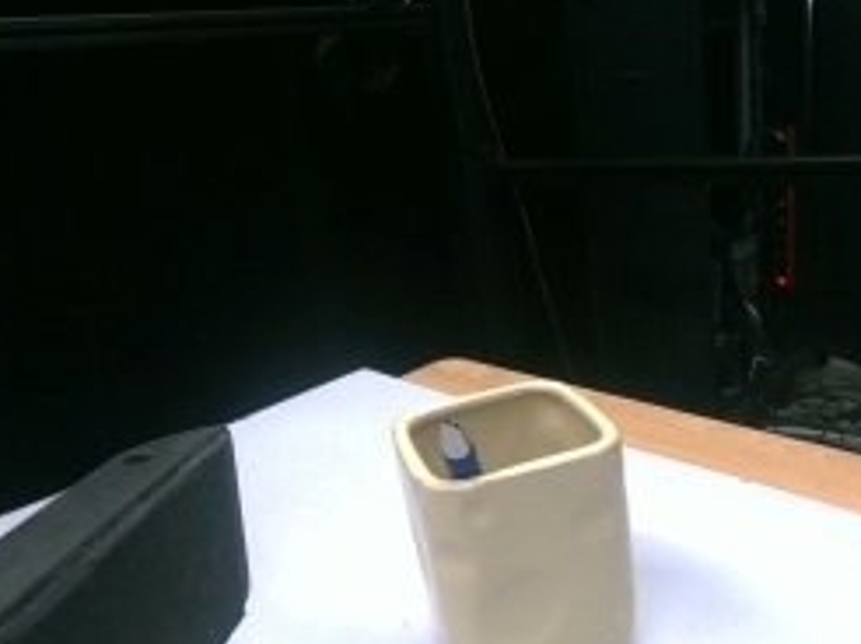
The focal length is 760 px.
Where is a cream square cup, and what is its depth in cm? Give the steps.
Location: (519, 530)
Endpoints: (422, 559), (624, 516)
Apparent span = √((624 − 422)² + (559 − 516)²) = 207 px
Actual span ≈ 8.0 cm
Depth = focal length × actual span ÷ apparent span = 760 × 8.0 ÷ 207 = 29.4 cm
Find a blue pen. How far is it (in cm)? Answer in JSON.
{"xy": [460, 453], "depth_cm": 26.5}
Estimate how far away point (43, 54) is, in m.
1.038
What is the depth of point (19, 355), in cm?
108.6
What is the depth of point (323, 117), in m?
1.360
